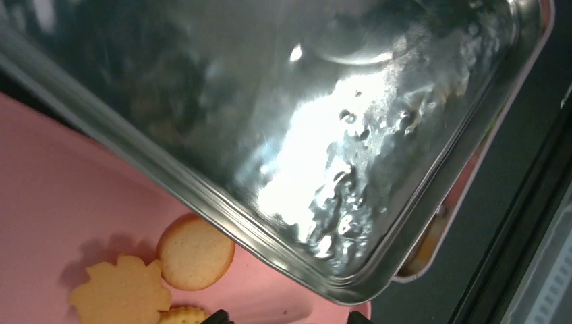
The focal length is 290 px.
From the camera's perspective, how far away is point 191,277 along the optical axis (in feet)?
0.51

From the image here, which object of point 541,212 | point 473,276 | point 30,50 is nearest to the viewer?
point 30,50

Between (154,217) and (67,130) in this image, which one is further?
(154,217)

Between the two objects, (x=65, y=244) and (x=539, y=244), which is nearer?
(x=65, y=244)

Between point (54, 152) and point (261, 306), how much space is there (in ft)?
0.45

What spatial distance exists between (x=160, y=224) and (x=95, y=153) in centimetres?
4.6

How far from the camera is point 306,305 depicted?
0.19 metres

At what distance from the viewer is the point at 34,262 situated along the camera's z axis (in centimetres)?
13.4

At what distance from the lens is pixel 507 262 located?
0.26 m

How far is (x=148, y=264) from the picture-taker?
142 millimetres

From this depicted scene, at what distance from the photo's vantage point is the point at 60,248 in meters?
0.14

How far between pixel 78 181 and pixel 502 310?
0.35 meters

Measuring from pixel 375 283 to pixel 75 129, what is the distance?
148mm

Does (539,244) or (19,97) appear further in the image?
(539,244)

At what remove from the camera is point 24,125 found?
12.6cm

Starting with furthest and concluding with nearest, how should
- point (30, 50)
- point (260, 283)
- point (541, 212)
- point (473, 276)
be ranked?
point (541, 212) > point (473, 276) > point (260, 283) > point (30, 50)

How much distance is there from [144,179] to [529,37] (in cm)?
20.8

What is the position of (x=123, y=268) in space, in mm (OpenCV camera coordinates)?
(-78, 49, 137)

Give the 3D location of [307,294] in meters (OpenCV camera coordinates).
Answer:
(0.012, 0.084, 0.189)

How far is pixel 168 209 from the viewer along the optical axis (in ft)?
0.50

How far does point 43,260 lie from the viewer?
0.14 metres

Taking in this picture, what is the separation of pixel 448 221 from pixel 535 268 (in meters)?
0.22

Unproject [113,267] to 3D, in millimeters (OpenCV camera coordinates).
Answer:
(-82, 48, 136)
